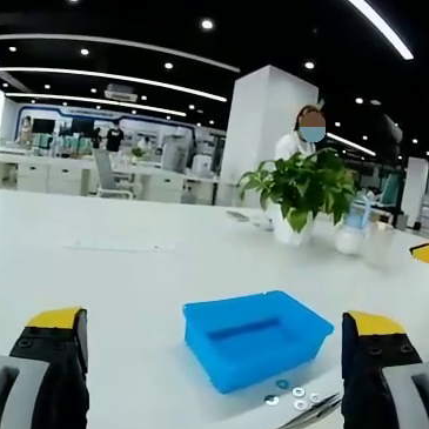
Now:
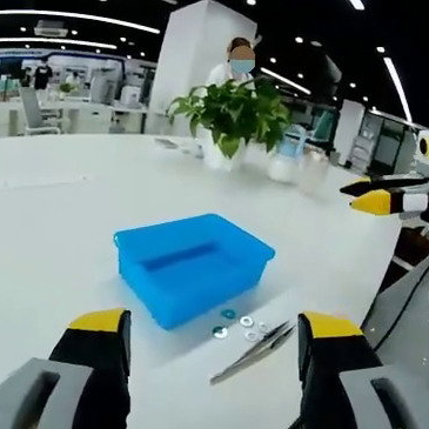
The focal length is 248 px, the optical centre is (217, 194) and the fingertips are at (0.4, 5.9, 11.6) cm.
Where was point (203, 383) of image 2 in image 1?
out of view
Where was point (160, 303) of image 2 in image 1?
[220, 370]
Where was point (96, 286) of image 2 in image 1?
[162, 351]
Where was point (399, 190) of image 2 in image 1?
out of view
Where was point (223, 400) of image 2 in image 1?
out of view
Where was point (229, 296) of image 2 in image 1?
[285, 368]
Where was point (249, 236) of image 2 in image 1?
[311, 313]
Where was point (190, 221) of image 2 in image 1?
[257, 297]
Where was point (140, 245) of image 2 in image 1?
[207, 317]
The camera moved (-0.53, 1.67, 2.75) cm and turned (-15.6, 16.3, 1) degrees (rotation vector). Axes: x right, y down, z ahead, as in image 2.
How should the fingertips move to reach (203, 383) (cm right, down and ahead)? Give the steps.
Same point in image 1: out of view, so can't triangulate
Depth by eye: about 17.1 cm
Right of the camera: about -1.2 cm
Down from the camera: about 16.5 cm
From the fingertips = (right, down, depth) - fingertips = (-1.2, 16.5, 17.1) - (0.4, 5.9, 11.6) = (-1.6, 10.6, 5.5) cm
Would closing now pinch that exact spot? no
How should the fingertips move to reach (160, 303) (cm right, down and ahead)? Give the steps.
Same point in image 1: (220, 370)
Lens distortion: too large to triangulate
Depth by eye: about 21.4 cm
Right of the camera: about -5.4 cm
Down from the camera: about 10.4 cm
From the fingertips = (right, down, depth) - fingertips = (-5.4, 10.4, 21.4) - (0.4, 5.9, 11.6) = (-5.8, 4.5, 9.8) cm
Would closing now pinch that exact spot? no
